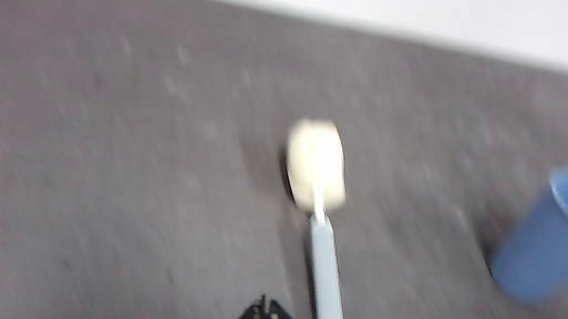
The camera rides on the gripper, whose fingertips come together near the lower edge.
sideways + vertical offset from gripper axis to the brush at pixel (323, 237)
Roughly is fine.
Right 5 cm, down 9 cm.
